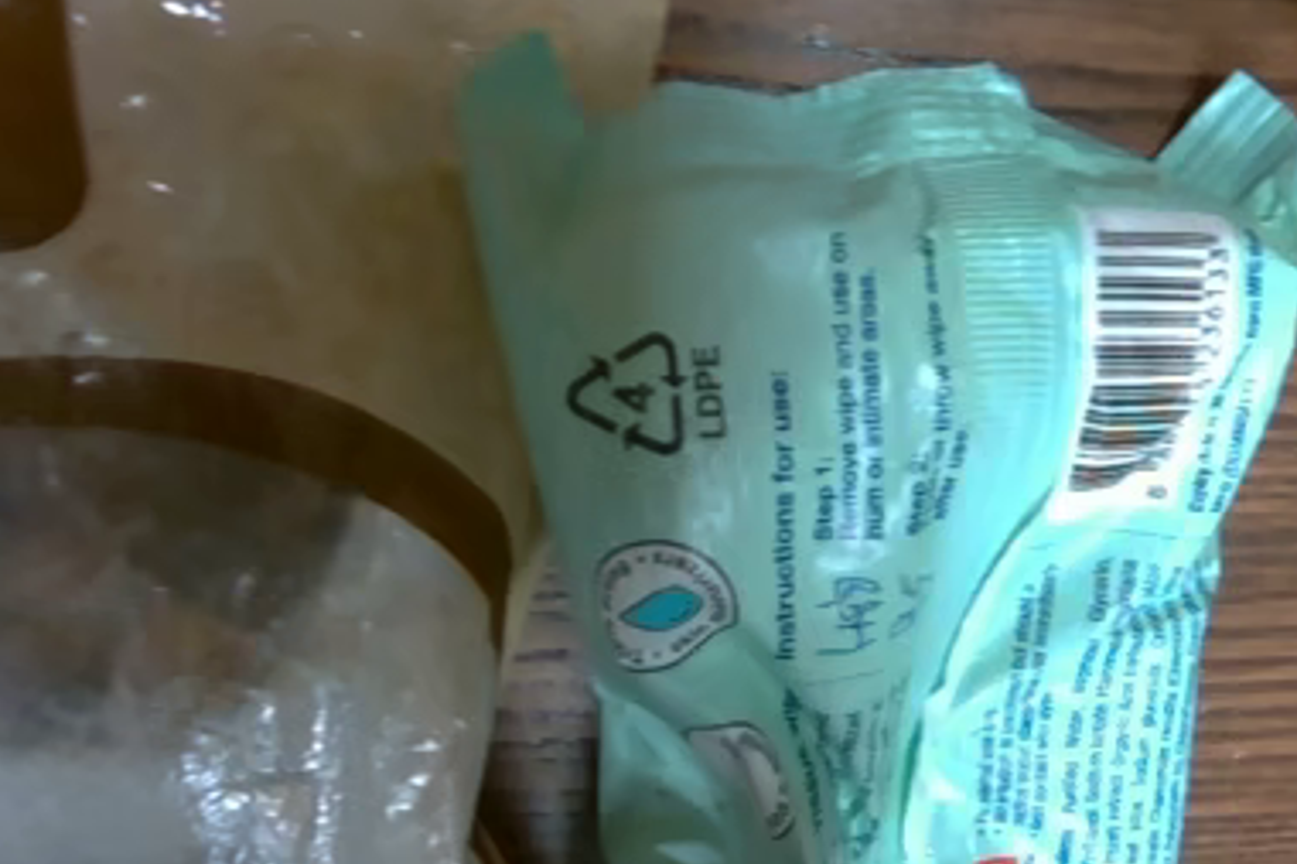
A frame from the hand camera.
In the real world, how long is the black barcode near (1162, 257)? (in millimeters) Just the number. 22
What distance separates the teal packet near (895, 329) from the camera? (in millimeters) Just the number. 88
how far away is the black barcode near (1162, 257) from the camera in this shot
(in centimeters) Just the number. 9.5
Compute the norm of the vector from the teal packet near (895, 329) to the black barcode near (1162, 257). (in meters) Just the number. 0.026
